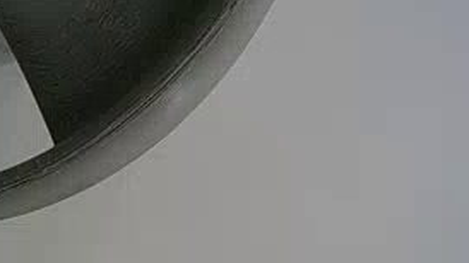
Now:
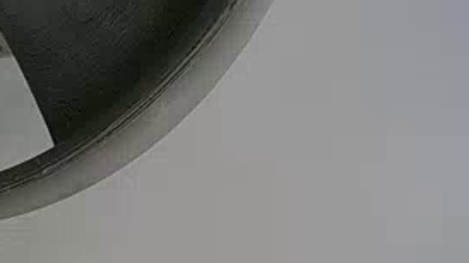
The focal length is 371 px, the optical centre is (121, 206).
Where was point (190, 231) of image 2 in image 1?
[201, 182]
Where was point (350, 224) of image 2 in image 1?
[338, 161]
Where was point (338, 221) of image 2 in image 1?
[327, 159]
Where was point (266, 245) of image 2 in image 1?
[266, 186]
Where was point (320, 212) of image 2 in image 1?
[312, 154]
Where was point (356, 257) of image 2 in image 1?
[347, 188]
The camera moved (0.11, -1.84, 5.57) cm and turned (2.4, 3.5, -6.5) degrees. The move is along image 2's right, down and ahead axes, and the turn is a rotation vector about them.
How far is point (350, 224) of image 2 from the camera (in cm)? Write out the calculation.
Match in image 1: (338, 161)
Lens distortion: small
Corrected for the turn = (338, 161) rotated by (-2.4, -3.5, 6.5) degrees = (311, 201)
Shift in x = 311 − 350 = -39 px
Pixels from centre = 311 − 121 = 190 px
Depth = (focal length × move right − pixels from centre × move ahead) ÷ shift = (371 × 0.11 − 190 × 5.57) ÷ (-39) = (40.81 − 1058.3) ÷ (-39) = -1017.49 ÷ (-39) = 26.1 cm
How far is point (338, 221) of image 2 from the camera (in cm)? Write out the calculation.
Match in image 1: (327, 159)
Lens distortion: small
Corrected for the turn = (327, 159) rotated by (-2.4, -3.5, 6.5) degrees = (301, 197)
Shift in x = 301 − 338 = -37 px
Pixels from centre = 301 − 121 = 180 px
Depth = (focal length × move right − pixels from centre × move ahead) ÷ shift = (371 × 0.11 − 180 × 5.57) ÷ (-37) = (40.81 − 1002.6) ÷ (-37) = -961.79 ÷ (-37) = 26.0 cm
